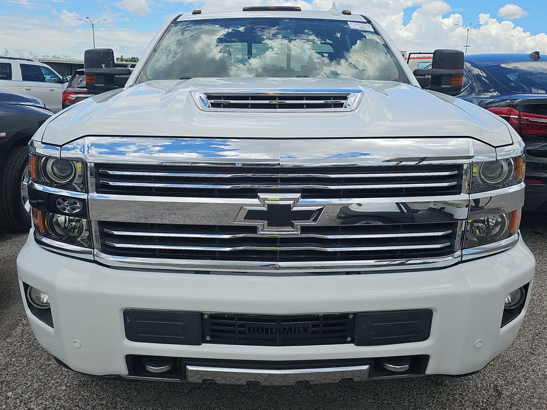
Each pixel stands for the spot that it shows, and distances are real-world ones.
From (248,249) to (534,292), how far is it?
262 cm

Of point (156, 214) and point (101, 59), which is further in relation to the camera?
point (101, 59)

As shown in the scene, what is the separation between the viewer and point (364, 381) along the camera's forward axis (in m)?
1.88

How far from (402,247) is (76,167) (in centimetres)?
121

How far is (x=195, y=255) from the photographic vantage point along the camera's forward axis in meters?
1.73

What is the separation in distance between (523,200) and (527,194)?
2.29 m

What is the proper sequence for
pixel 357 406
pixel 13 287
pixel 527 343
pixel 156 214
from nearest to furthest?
1. pixel 156 214
2. pixel 357 406
3. pixel 527 343
4. pixel 13 287

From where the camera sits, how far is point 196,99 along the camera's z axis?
1.96 metres

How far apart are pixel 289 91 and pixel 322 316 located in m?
0.93

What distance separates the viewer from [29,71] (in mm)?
12017

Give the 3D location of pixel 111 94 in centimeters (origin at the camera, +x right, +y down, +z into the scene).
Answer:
(-84, -57, 245)

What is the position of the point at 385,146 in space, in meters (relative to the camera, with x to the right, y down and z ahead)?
(0.39, -0.21, 1.66)

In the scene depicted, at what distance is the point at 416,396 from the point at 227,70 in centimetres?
201

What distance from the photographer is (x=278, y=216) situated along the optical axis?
166cm

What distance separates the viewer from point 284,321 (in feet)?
5.52

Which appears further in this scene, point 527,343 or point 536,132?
point 536,132

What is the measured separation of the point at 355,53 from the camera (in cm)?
299

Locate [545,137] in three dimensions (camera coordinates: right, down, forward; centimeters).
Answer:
(219, -54, 384)

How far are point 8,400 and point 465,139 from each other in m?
2.26

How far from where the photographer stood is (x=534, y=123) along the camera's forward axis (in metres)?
3.86

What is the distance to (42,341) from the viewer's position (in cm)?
188

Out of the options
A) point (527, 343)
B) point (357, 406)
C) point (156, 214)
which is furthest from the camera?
point (527, 343)

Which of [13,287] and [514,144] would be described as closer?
[514,144]
